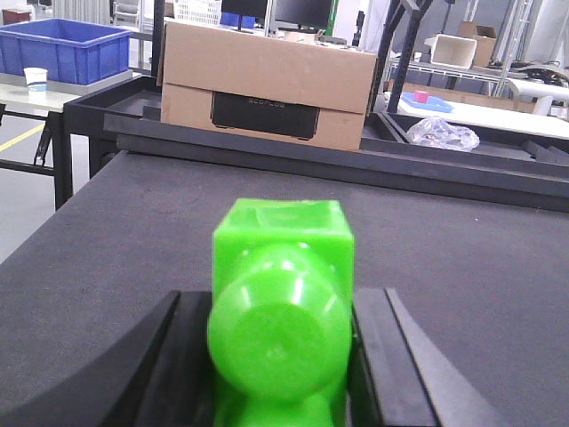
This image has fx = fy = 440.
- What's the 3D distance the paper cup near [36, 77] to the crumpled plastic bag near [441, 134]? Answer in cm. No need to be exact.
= 141
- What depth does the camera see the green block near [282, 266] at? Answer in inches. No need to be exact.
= 3
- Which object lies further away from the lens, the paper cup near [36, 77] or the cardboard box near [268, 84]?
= paper cup
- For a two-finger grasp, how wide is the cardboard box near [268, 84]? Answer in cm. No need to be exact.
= 21
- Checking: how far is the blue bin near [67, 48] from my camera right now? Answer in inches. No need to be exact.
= 56
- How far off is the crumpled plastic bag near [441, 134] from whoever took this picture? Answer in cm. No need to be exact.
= 166
